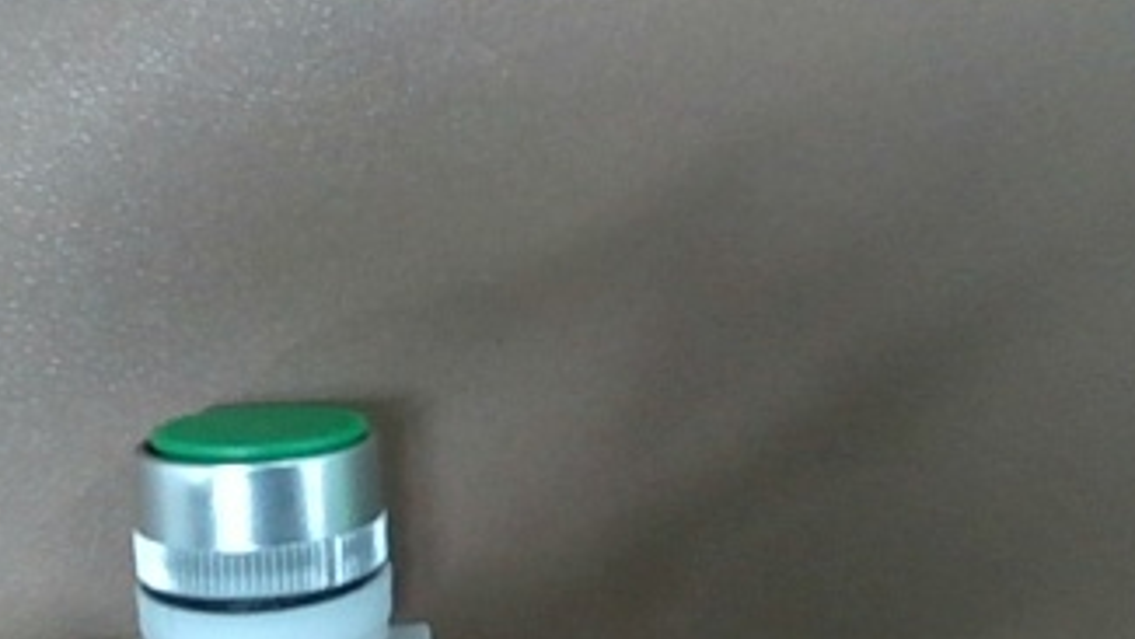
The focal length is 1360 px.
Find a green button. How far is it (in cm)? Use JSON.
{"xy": [246, 434], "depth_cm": 15.0}
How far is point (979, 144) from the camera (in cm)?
16.3
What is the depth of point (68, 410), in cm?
16.3
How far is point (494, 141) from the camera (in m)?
0.16
